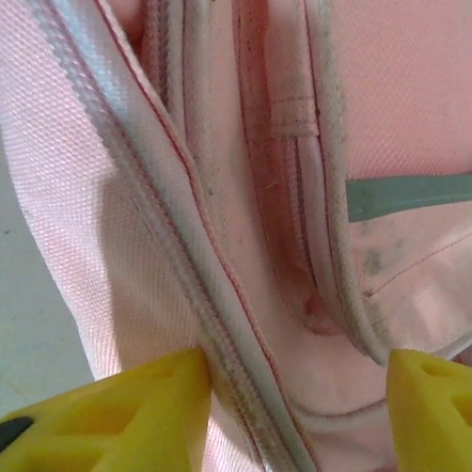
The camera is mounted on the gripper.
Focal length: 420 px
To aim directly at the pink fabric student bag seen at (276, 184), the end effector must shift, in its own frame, up.
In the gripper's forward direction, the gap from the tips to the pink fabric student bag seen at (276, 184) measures 23 mm.
